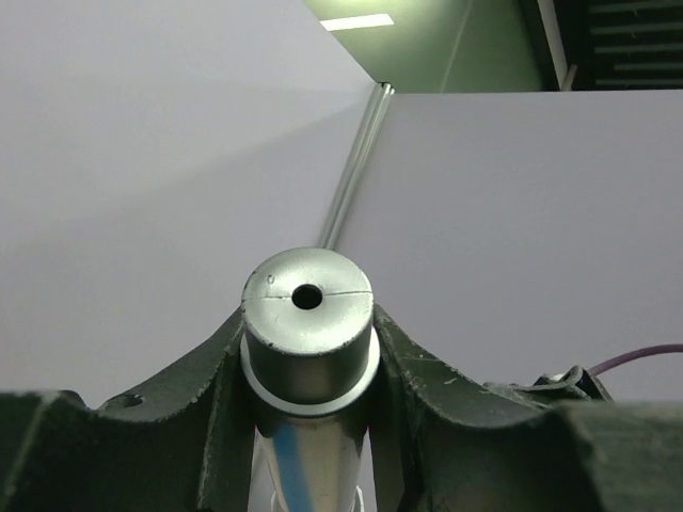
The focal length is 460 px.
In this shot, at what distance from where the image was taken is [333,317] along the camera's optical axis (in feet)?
0.313

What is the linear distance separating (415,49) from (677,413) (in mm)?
2424

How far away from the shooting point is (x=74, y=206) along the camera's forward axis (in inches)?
22.84

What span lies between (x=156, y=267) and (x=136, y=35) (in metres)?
0.328

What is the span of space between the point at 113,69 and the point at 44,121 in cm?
11.5

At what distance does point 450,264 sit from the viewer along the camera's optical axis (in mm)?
852

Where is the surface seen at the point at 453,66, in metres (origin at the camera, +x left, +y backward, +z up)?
(-0.593, -2.508, 1.016)

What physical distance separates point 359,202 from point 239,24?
43.1 cm

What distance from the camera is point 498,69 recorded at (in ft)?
9.758

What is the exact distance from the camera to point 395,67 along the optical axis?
211.8cm

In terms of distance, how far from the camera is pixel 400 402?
8.7 centimetres

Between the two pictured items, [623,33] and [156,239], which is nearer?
[156,239]

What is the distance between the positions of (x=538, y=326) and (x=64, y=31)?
2.551 ft

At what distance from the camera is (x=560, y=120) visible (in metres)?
0.860

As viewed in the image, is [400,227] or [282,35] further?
[400,227]

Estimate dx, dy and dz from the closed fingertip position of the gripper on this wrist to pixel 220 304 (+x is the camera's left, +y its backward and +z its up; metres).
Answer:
(0.209, -0.667, -0.068)

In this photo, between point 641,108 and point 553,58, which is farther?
point 553,58

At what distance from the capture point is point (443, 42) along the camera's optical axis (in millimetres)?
2403

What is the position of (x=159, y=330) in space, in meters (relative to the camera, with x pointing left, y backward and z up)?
(0.294, -0.725, -0.120)

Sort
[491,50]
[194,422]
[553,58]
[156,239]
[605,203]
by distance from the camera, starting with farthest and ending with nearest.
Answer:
1. [553,58]
2. [491,50]
3. [605,203]
4. [156,239]
5. [194,422]

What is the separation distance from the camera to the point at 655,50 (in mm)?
3244

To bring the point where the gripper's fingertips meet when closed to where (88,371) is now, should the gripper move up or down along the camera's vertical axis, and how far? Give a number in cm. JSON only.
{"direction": "down", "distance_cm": 14.9}

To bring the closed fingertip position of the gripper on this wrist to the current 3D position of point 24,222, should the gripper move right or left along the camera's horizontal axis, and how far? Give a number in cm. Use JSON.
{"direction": "left", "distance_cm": 38.0}

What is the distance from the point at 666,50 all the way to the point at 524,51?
91.7 centimetres

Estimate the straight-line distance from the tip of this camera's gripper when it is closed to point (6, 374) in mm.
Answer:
598

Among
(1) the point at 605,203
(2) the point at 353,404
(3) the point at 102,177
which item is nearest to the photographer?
(2) the point at 353,404

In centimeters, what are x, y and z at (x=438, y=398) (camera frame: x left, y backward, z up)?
(-1.6, -7.8, -2.4)
